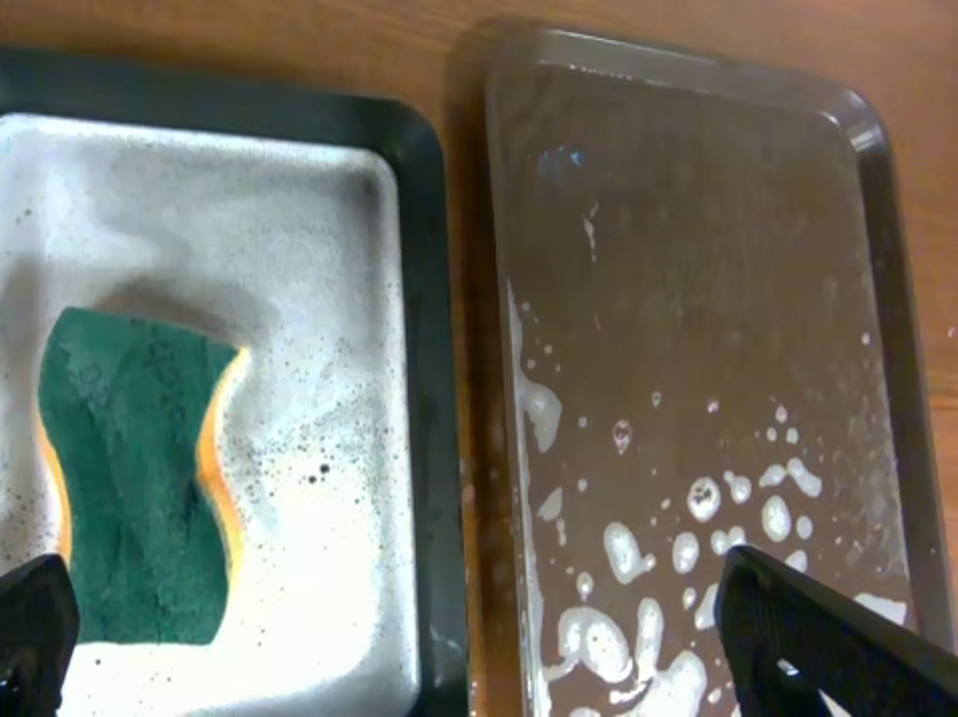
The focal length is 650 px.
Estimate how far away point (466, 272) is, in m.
0.323
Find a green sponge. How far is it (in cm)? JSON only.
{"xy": [139, 476], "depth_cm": 22.8}
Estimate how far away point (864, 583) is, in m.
0.390
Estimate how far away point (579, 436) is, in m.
0.333
